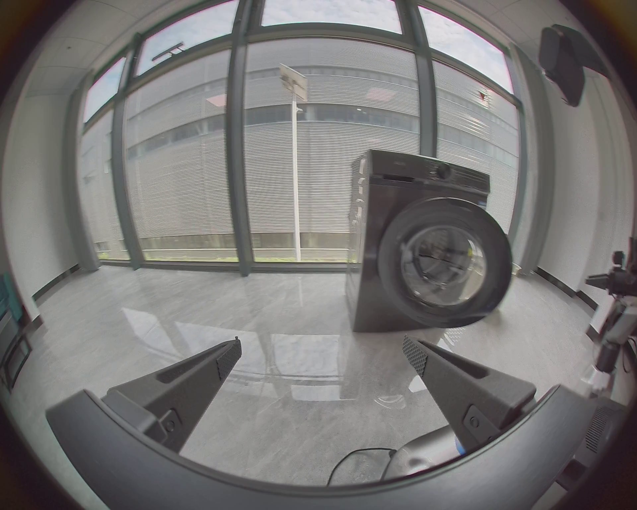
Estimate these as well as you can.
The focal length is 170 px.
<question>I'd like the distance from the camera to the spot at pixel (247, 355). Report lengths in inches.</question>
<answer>Roughly 27.3 inches.</answer>
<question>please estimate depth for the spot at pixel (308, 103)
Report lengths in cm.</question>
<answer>Roughly 100.7 centimeters.</answer>
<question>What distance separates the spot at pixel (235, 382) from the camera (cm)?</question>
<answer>Roughly 56.2 centimeters.</answer>
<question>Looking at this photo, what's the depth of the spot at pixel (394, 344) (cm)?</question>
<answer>Roughly 75.3 centimeters.</answer>
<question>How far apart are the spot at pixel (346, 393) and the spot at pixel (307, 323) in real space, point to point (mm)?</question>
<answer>Roughly 429 millimeters.</answer>
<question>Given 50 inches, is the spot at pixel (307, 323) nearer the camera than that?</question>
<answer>Yep.</answer>
